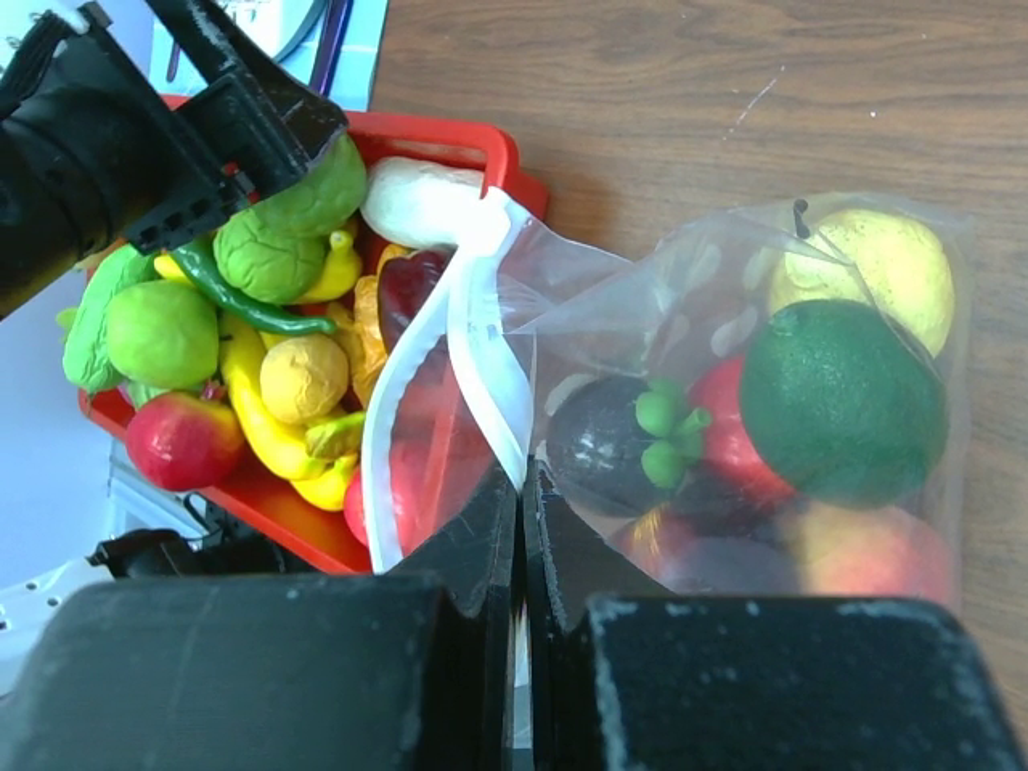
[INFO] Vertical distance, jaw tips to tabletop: 230 mm
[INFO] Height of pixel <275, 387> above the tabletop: 77 mm
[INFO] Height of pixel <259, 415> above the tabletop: 69 mm
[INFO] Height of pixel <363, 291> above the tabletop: 28 mm
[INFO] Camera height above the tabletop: 356 mm
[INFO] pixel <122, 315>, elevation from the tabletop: 134 mm
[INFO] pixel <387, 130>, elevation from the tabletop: 78 mm
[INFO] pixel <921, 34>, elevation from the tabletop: 0 mm
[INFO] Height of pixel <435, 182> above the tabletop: 52 mm
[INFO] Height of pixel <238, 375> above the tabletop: 68 mm
